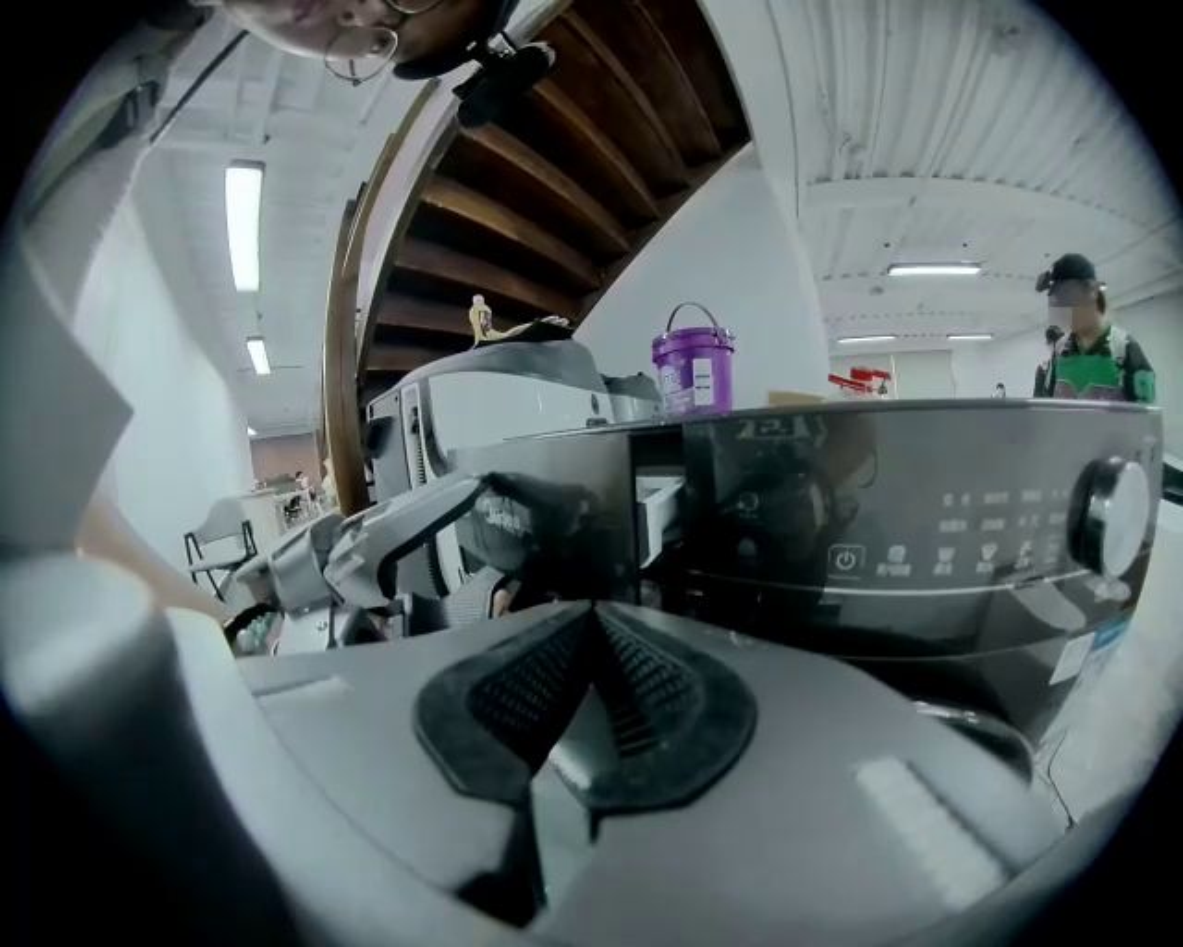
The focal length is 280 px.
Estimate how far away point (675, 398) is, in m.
0.511
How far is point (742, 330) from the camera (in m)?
1.326
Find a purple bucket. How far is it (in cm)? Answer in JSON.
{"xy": [692, 359], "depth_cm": 47.3}
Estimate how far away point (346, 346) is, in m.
1.027
